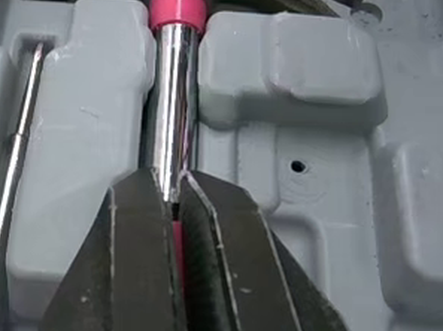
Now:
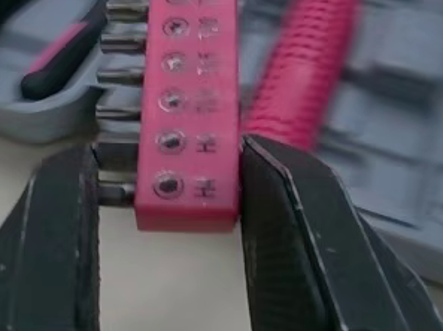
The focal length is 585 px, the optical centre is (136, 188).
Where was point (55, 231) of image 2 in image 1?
on the gripper
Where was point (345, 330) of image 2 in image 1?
on the gripper
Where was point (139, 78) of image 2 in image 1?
out of view
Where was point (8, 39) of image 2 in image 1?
out of view
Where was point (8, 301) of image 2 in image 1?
on the gripper
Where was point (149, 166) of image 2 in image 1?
out of view
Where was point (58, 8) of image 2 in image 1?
out of view
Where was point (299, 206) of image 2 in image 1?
on the gripper
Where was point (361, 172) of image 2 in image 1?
out of view
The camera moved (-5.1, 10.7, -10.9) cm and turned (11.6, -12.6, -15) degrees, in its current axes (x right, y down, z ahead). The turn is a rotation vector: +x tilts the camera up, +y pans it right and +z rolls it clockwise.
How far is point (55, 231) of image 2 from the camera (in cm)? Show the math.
Same point in image 1: it moves with the camera, so can't triangulate
Estimated depth ≈ 6.8 cm
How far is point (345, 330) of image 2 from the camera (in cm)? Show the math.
Same point in image 1: it moves with the camera, so can't triangulate
Estimated depth ≈ 5.7 cm
